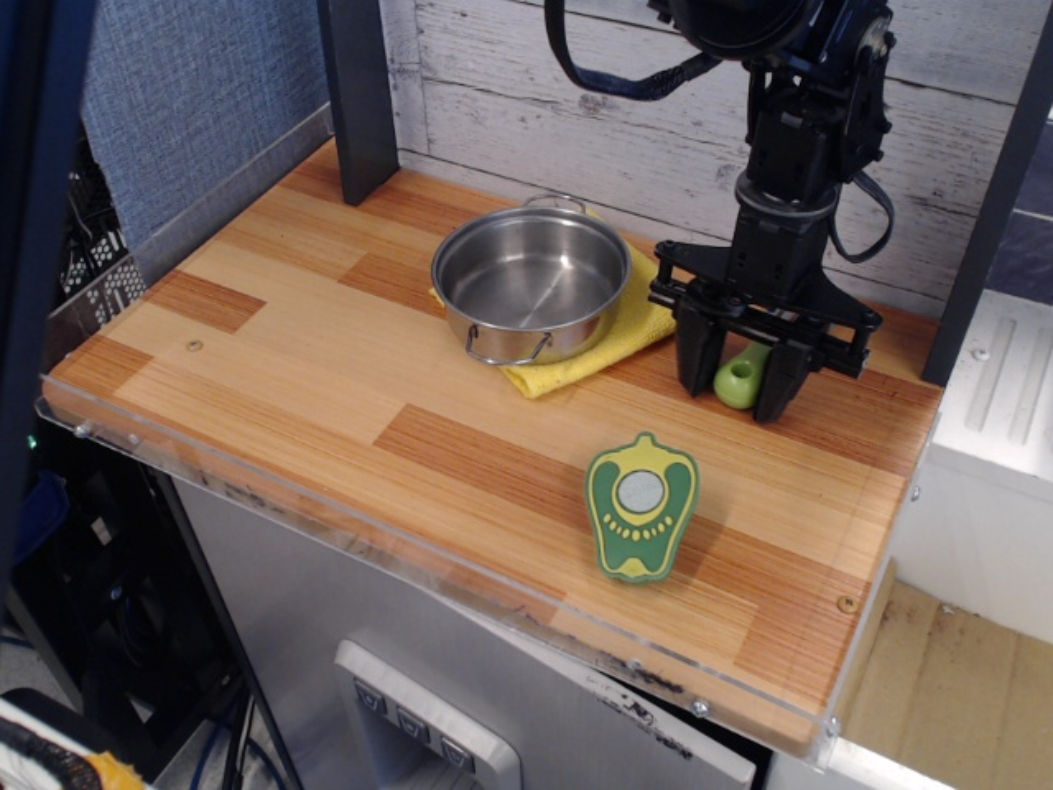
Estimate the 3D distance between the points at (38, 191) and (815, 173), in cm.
30.4
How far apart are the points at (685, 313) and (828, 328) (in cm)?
6.2
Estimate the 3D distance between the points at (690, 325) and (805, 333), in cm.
5.1
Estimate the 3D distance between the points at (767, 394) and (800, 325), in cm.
3.6
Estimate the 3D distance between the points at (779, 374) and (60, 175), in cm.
34.3
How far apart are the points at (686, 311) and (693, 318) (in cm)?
0.4
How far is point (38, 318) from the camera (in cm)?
15.4
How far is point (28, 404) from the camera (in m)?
0.16
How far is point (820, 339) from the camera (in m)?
0.43
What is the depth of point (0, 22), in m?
0.13
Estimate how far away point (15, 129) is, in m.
0.14
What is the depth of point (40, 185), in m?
0.14
